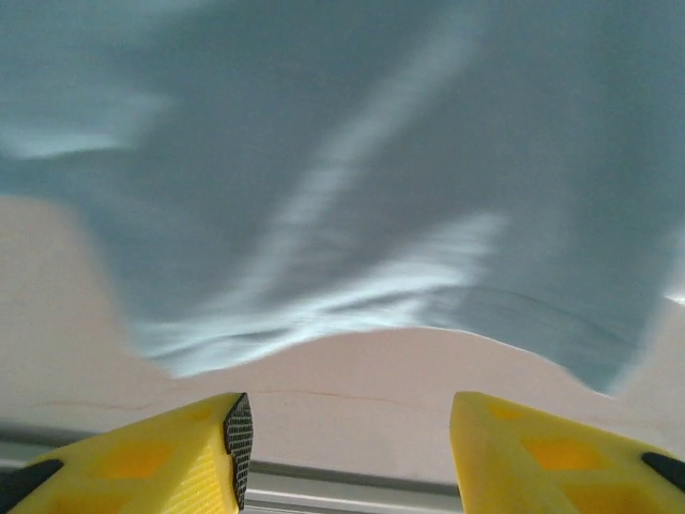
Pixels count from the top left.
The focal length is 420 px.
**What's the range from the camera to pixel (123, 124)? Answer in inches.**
4.6 in, roughly.

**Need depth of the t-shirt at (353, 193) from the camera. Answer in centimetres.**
13.0 cm from the camera.

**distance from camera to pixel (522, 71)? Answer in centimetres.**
About 11.2 cm from the camera.

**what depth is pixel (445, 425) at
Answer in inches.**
7.9 in or so.

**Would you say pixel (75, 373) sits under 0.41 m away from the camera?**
Yes

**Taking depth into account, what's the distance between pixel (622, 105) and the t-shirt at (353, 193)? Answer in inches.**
About 3.1 in.

